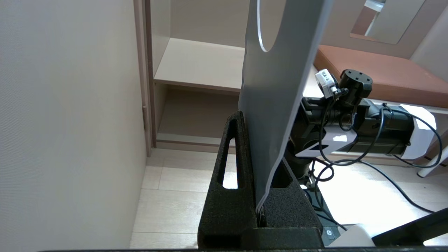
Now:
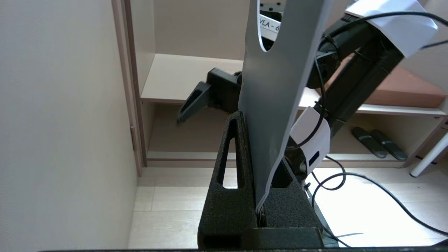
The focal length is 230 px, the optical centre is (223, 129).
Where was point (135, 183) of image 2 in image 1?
[144, 162]
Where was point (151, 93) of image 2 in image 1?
[164, 76]
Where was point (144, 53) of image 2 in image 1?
[160, 37]
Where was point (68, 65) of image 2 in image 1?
[90, 37]
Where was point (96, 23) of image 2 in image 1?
[117, 0]
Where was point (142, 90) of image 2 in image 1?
[156, 71]
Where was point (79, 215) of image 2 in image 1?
[94, 180]
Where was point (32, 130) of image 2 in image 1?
[58, 92]
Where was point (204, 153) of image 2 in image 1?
[211, 138]
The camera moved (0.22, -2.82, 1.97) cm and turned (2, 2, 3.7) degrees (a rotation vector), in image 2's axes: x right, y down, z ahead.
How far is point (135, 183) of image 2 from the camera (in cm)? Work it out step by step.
In image 1: (144, 162)
Lens distortion: small
With the camera's turn undone = (144, 162) rotated by (-2, -2, -3.7) degrees = (137, 176)
Disparity in y = 176 − 183 = -7 px, too small to triangulate
Depth ≈ 104.2 cm
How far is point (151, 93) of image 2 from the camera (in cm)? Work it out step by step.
In image 1: (164, 76)
Lens distortion: small
With the camera's turn undone = (164, 76) rotated by (-2, -2, -3.7) degrees = (153, 88)
Disparity in y = 88 − 93 = -5 px, too small to triangulate
Depth ≈ 98.3 cm
